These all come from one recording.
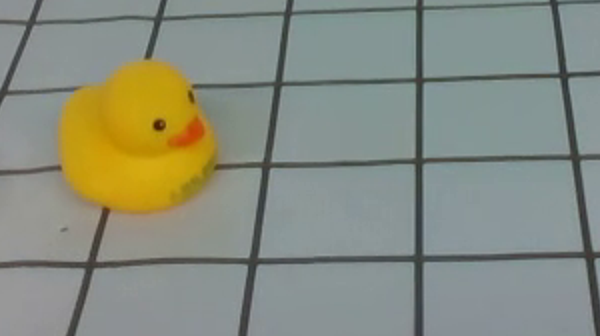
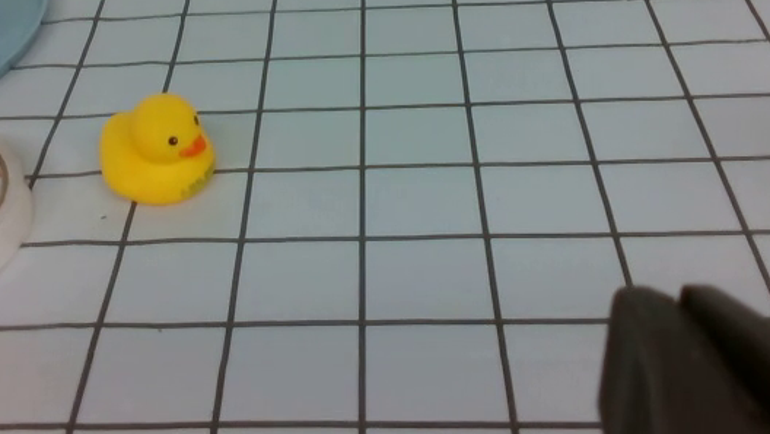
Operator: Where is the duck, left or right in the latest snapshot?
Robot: left
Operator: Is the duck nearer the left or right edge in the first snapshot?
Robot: left
